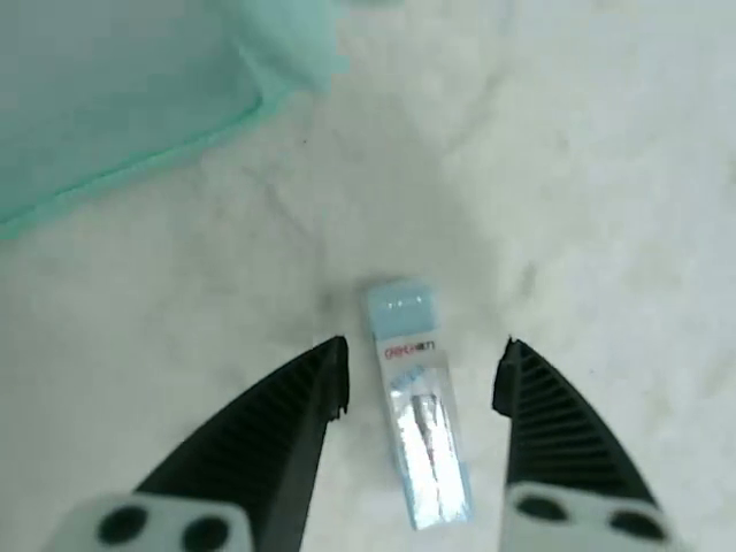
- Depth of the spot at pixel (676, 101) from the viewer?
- 6.1 in.
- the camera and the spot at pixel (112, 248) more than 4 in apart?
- Yes.
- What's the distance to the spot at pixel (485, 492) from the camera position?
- 6.7 in.
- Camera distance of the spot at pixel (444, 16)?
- 5.6 in.
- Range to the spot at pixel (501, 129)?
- 5.9 in.
